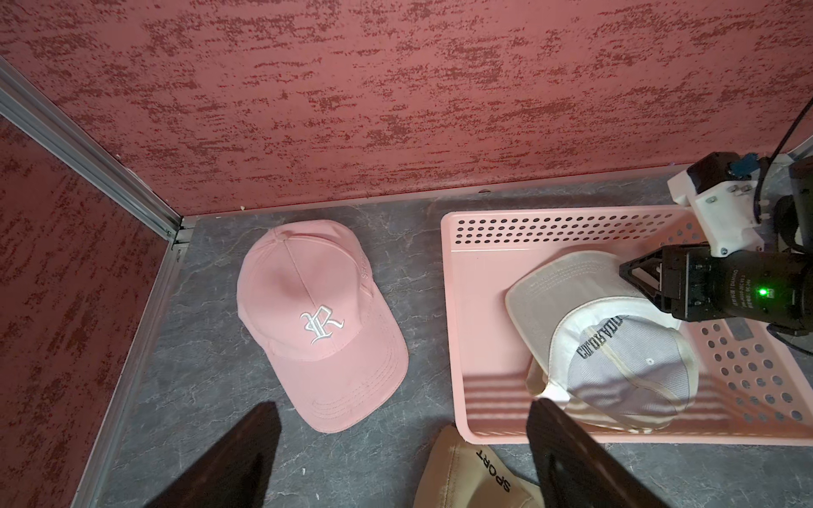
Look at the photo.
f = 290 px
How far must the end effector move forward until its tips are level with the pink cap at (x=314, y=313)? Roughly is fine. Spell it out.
Twenty centimetres.

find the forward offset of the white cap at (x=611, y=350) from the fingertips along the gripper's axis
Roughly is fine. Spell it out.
Twenty-one centimetres.

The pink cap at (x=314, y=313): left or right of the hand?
Left.

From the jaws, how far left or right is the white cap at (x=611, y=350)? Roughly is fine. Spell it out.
Right: twenty-seven centimetres.

